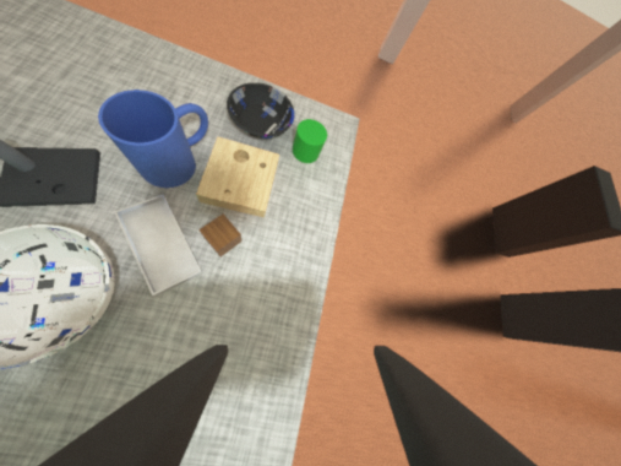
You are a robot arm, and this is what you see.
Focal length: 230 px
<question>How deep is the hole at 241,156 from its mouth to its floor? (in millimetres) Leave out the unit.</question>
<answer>19</answer>
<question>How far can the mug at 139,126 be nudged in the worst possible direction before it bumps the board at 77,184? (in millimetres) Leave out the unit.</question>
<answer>42</answer>
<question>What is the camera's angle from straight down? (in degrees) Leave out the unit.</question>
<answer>22</answer>
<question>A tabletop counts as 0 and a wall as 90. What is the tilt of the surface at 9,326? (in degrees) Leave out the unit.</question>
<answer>42</answer>
